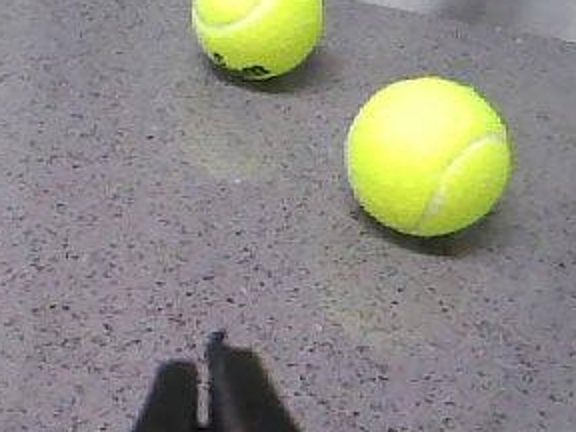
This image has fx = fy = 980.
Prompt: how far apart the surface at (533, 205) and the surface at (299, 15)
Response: about 14.4 centimetres

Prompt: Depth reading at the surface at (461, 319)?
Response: about 39.5 centimetres

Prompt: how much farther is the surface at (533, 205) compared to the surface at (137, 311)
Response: about 11.2 centimetres

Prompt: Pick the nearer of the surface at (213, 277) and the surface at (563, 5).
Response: the surface at (213, 277)

